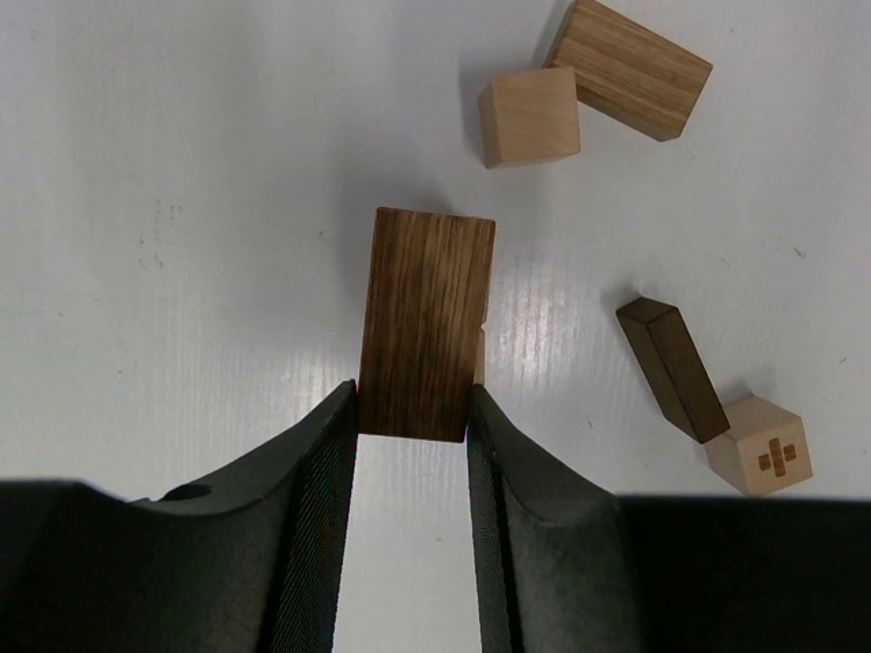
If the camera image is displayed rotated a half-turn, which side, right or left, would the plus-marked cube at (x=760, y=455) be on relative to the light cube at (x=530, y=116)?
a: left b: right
a: left
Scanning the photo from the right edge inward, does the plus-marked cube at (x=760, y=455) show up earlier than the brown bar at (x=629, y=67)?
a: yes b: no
a: yes
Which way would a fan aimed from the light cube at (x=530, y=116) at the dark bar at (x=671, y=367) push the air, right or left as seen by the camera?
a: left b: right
b: right
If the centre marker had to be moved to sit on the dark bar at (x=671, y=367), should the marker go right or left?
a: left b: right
b: right
